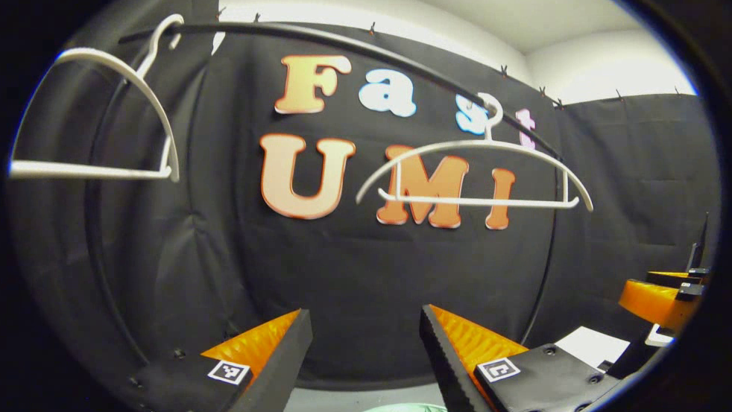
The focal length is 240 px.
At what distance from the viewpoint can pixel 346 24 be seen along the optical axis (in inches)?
30.22

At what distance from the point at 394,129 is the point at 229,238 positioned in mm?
747

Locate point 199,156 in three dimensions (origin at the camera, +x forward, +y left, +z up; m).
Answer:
(0.678, 0.589, 0.199)

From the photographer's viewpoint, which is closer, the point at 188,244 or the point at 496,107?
the point at 496,107

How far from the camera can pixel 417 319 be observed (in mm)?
861

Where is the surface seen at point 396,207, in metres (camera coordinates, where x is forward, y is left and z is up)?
(0.811, -0.103, -0.006)

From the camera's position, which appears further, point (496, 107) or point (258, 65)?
point (258, 65)

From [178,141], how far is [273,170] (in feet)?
1.243

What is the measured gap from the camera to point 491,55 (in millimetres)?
1363

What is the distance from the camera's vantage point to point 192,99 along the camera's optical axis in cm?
62.2

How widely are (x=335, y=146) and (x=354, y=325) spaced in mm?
771

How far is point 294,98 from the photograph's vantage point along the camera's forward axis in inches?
29.18

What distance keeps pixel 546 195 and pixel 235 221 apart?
1.403 metres

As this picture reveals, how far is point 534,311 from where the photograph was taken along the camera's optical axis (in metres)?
0.514

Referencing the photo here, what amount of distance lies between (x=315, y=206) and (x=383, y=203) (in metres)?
0.230

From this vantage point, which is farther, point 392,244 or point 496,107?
point 392,244

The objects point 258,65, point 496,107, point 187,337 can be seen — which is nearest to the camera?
point 496,107

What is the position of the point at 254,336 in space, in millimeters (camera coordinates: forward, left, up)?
(100, 60, -80)

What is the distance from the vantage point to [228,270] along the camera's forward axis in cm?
74.6

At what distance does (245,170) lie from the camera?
2.476 feet

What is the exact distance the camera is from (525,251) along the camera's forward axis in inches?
35.73

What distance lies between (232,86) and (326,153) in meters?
0.496

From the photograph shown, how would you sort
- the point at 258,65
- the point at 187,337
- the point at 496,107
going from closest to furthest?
1. the point at 496,107
2. the point at 187,337
3. the point at 258,65
